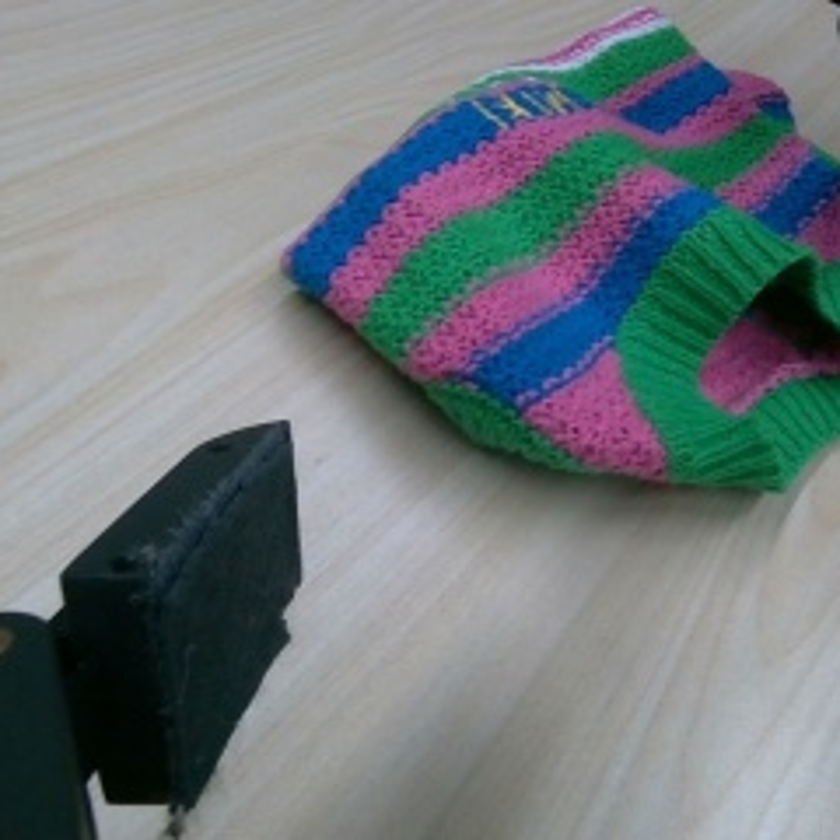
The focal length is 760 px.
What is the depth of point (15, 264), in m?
0.182
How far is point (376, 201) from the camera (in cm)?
18.1
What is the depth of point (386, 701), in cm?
13.8
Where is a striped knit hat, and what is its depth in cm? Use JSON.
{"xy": [600, 253], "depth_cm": 18.3}
